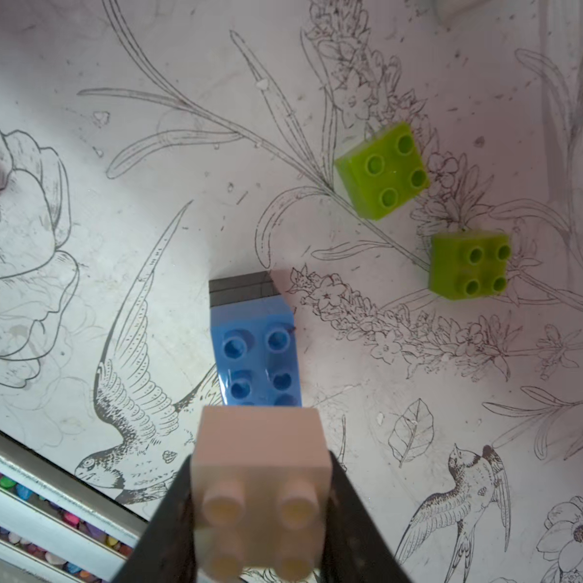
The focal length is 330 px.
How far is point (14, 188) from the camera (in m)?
0.149
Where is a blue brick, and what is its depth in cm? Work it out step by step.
Pixel: (252, 326)
Opposite edges: (216, 359), (296, 349)
Apparent size = √((296 − 216)² + (359 − 349)²) = 81 px
Physical size ≈ 3.0 cm
Distance from the camera = focal length × physical size ÷ apparent size = 330 × 3.0 ÷ 81 = 12.2 cm
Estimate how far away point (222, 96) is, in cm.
15.2
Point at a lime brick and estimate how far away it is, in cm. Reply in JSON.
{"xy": [472, 253], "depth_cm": 17.1}
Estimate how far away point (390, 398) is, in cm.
21.2
